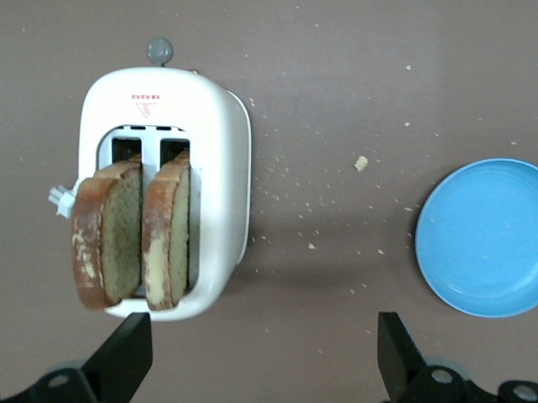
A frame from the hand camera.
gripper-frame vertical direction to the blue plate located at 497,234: down
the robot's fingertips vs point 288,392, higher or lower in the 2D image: higher
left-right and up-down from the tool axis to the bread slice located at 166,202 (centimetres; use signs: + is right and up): (-7.3, 3.5)
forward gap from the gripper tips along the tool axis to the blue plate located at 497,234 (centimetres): 32.0
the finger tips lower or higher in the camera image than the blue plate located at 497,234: lower
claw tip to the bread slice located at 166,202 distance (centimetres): 12.6
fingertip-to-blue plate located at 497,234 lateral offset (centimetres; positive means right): 27.4
